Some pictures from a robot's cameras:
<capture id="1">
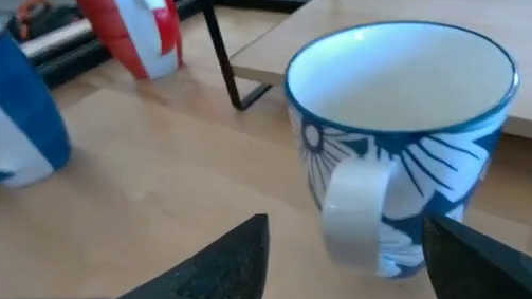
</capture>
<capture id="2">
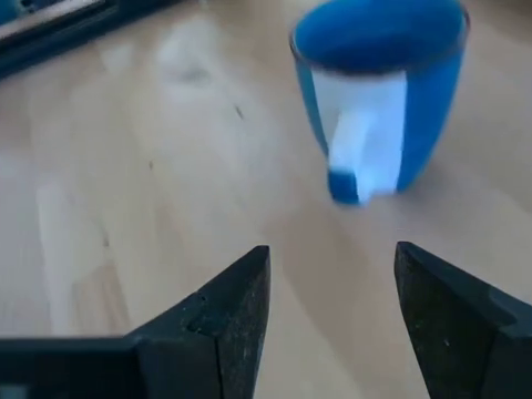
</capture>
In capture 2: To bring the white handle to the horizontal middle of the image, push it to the left.
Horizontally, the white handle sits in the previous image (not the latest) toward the right.
